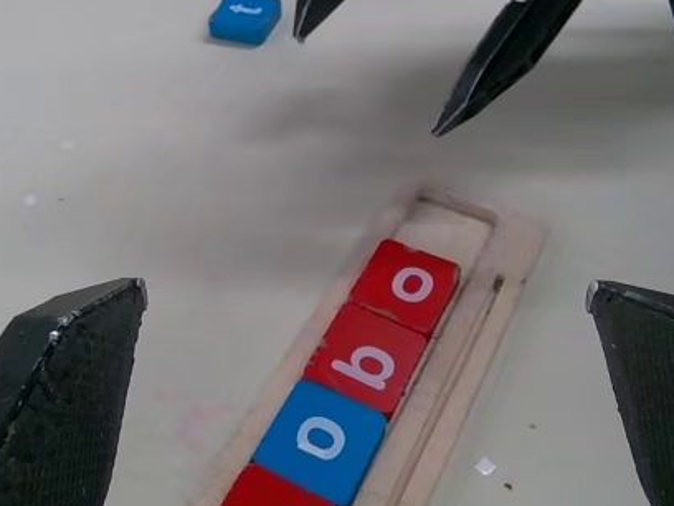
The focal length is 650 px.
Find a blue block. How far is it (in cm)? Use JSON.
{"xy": [245, 14], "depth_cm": 31.8}
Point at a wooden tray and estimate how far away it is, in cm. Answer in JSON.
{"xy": [494, 267], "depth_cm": 22.9}
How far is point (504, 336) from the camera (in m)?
0.212
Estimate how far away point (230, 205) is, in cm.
25.0
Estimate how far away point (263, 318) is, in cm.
21.9
